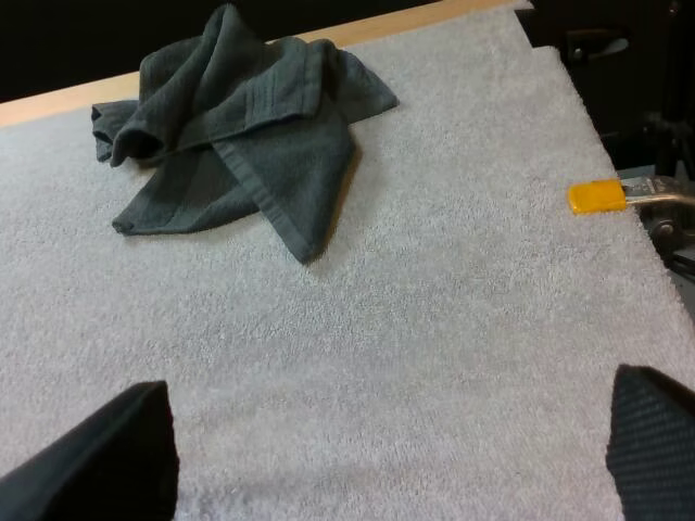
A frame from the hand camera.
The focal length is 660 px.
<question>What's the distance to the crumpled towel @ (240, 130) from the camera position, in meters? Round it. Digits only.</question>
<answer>0.55</answer>
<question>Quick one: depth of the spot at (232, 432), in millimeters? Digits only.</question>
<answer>379</answer>
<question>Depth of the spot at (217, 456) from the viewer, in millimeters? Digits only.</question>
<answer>370</answer>
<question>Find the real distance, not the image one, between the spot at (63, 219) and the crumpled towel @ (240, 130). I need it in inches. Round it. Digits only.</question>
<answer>7</answer>
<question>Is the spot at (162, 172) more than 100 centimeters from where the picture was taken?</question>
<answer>Nope.</answer>
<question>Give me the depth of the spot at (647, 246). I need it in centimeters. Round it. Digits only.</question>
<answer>41</answer>
